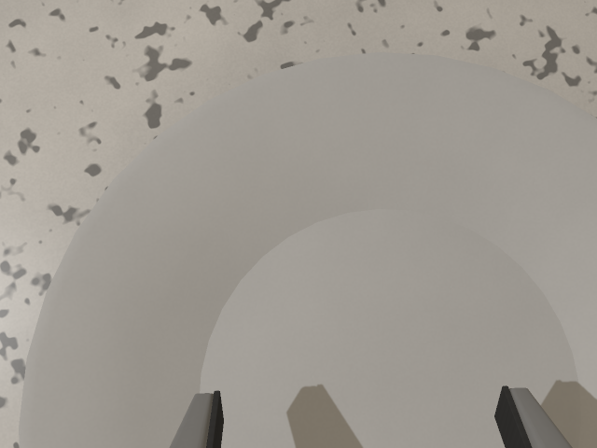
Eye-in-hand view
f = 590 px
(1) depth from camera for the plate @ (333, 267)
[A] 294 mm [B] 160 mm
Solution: B
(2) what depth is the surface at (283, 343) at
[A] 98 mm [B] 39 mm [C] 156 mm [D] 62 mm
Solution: C
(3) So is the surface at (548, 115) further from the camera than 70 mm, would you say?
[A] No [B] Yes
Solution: B
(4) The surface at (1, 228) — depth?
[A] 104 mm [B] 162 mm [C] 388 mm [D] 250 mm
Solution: B
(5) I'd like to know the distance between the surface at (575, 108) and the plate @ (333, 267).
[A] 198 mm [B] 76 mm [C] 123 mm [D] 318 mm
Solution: B
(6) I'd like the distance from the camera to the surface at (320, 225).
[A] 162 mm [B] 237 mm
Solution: A
